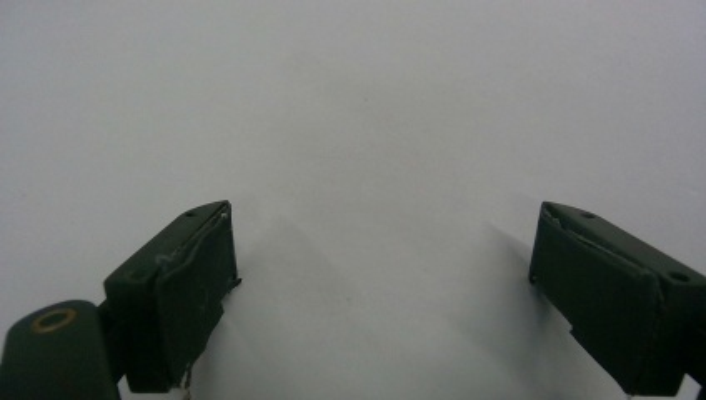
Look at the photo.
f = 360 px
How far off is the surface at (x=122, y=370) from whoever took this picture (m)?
roughly 0.058 meters
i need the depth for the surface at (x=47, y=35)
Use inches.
roughly 6.0 inches
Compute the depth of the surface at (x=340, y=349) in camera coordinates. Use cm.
roughly 9.7 centimeters
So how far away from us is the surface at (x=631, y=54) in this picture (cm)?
roughly 15.4 centimeters
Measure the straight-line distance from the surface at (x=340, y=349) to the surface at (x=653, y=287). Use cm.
roughly 7.0 centimeters
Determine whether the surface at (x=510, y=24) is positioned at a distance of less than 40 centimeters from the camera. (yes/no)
yes
